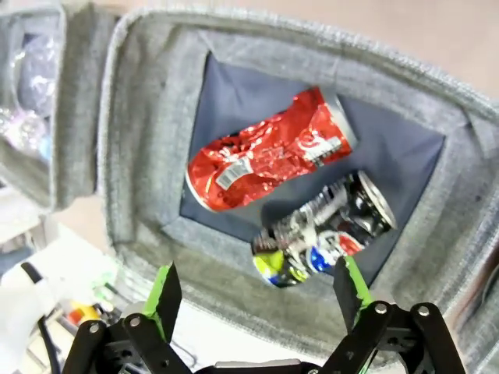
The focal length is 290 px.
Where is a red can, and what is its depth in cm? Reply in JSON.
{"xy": [269, 152], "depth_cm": 19.4}
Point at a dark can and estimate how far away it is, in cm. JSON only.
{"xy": [323, 229], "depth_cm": 20.0}
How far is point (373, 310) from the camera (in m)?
0.091
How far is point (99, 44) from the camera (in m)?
0.218
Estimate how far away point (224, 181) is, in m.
0.209
